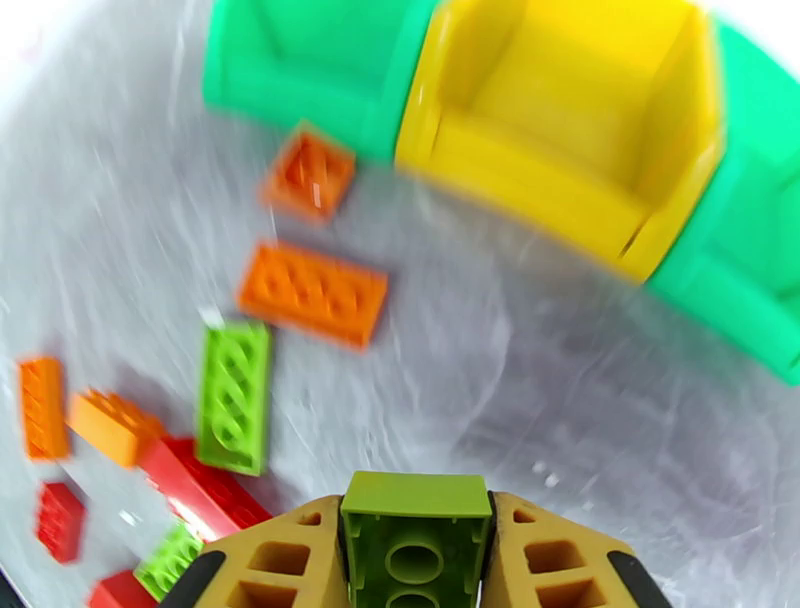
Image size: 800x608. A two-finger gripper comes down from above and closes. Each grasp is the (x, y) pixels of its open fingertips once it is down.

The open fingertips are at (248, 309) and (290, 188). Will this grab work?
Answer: No

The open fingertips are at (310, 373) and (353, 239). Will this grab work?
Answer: Yes

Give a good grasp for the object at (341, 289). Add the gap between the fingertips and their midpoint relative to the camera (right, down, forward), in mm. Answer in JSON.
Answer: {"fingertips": [[239, 259], [406, 331]], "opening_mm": 89, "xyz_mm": [-43, -6, 188]}

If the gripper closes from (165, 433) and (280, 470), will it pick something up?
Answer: No

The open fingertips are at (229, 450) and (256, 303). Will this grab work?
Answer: No

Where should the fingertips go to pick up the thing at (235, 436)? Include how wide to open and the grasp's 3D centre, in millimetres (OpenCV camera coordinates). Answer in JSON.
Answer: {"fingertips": [[189, 397], [294, 428]], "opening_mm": 57, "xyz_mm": [-79, 49, 176]}

